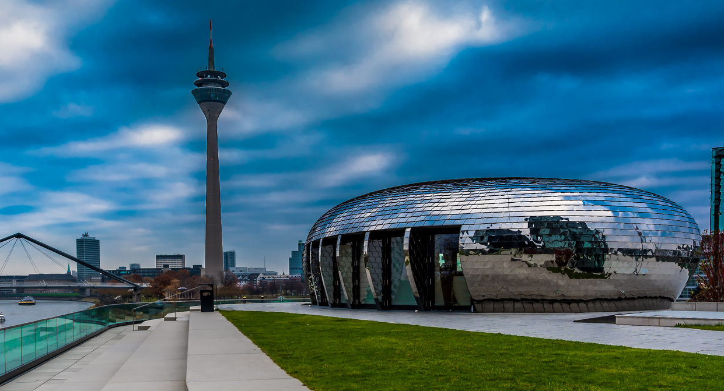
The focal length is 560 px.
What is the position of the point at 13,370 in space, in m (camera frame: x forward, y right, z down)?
(12.72, -8.68, 4.36)

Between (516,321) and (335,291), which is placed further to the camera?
(335,291)

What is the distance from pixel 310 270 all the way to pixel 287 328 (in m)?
26.1

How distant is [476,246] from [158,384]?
26.4m

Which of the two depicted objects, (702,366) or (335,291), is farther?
(335,291)

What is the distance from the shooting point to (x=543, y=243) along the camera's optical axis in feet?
112

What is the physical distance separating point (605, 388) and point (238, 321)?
18582 mm

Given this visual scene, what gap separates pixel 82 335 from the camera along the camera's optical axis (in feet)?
67.6

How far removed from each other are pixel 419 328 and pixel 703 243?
38.2m

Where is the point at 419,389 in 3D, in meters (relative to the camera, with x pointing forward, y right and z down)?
(8.03, 0.81, 2.81)

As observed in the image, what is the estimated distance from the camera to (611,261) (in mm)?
34948

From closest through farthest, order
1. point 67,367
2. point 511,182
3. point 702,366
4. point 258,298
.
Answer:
1. point 702,366
2. point 67,367
3. point 511,182
4. point 258,298

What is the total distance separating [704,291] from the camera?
154 ft

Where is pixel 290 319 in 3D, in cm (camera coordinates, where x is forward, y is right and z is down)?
(2605, -345, 594)

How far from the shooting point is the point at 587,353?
12.6 metres

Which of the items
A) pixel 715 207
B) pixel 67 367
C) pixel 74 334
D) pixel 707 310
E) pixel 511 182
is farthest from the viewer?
pixel 715 207

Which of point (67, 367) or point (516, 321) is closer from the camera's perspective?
point (67, 367)

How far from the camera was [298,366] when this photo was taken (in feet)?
34.3

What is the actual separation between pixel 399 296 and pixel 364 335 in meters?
21.8

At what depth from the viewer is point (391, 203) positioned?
40.0 m

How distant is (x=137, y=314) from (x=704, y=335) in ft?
87.5

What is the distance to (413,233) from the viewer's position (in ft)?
120

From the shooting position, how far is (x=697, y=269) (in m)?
40.2
